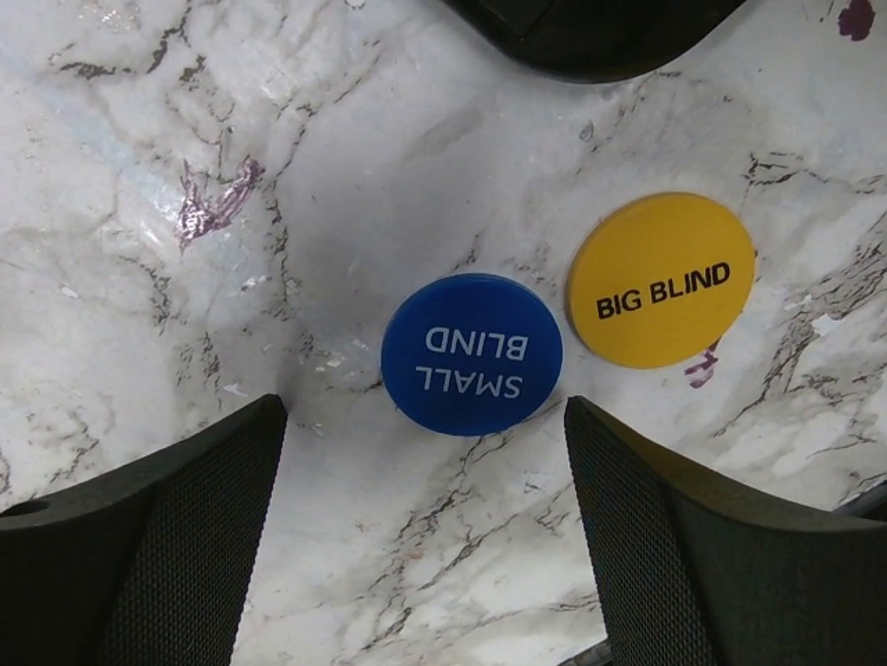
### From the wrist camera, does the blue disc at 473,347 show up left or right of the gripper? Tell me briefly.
Compared with the jaws, the blue disc at 473,347 is off to the right.

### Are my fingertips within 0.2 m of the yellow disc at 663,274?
Yes.

